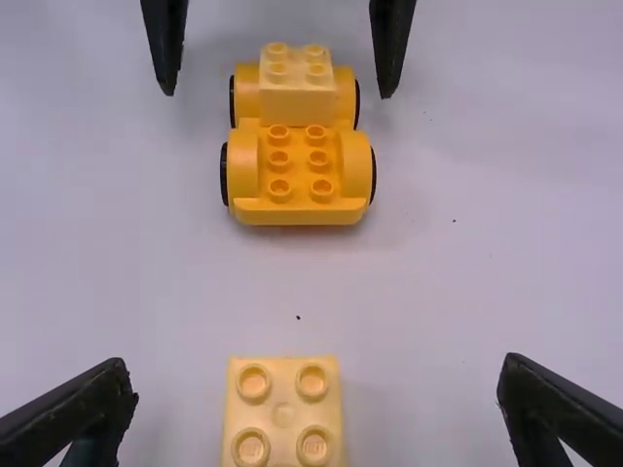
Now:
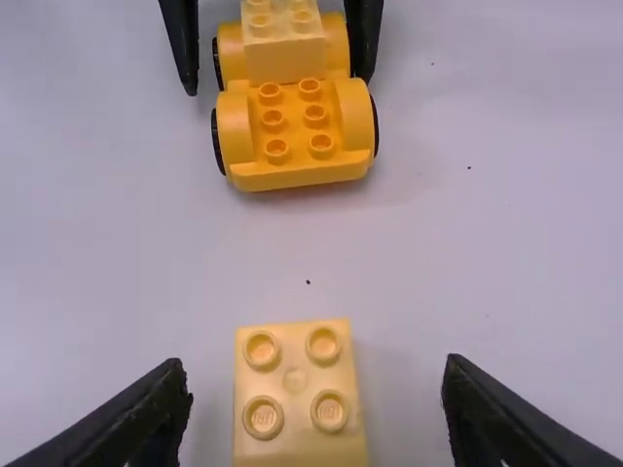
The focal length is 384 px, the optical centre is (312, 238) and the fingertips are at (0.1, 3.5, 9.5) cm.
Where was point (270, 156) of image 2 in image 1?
[273, 194]
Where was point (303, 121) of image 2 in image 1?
[307, 164]
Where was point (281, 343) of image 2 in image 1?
[272, 377]
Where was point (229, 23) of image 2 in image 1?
[247, 65]
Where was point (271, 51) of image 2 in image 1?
[284, 97]
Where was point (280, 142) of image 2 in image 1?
[284, 182]
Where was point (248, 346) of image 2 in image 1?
[241, 378]
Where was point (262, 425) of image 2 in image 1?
[249, 457]
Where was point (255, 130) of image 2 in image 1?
[261, 168]
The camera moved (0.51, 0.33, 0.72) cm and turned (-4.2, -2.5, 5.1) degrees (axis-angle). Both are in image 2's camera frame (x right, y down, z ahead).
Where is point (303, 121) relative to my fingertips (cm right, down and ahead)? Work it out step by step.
In image 1: (307, 164)
Lens distortion: small
Without the rotation = (307, 164) rotated by (4.2, 2.5, -5.1) degrees = (316, 134)
Shift in x = 316 − 303 = 13 px
Pixels from centre = 316 − 312 = 4 px
Depth = (focal length × move right − pixels from centre × move ahead) / shift = (384 × 0.51 − 4 × 0.72) / 13 = (195.84 − 2.88) / 13 = 192.96 / 13 = 14.8 cm
Right of the camera = (x − centre x) × depth / focal length = (303 − 312) × 14.8 / 384 = -0.3 cm
Down from the camera = (y − centre y) × depth / focal length = (121 − 238) × 14.8 / 384 = -4.5 cm
Offset = (right, down, depth) − fingertips = (-0.3, -4.5, 14.8) − (0.1, 3.5, 9.5) = (-0.4, -8.0, 5.3) cm
Between the fingers? no
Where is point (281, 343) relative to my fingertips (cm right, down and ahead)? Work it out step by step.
In image 1: (272, 377)
Lens distortion: small
Without the rotation = (272, 377) rotated by (4.2, 2.5, -5.1) degrees = (301, 348)
Shift in x = 301 − 281 = 20 px
Pixels from centre = 301 − 312 = -11 px
Depth = (focal length × move right − pixels from centre × move ahead) / shift = (384 × 0.51 − (-11) × 0.72) / 20 = (195.84 − (-7.92)) / 20 = 203.76 / 20 = 10.2 cm
Right of the camera = (x − centre x) × depth / focal length = (281 − 312) × 10.2 / 384 = -0.8 cm
Down from the camera = (y − centre y) × depth / focal length = (343 − 238) × 10.2 / 384 = 2.8 cm
Offset = (right, down, depth) − fingertips = (-0.8, 2.8, 10.2) − (0.1, 3.5, 9.5) = (-0.9, -0.7, 0.7) cm
Between the fingers? maybe
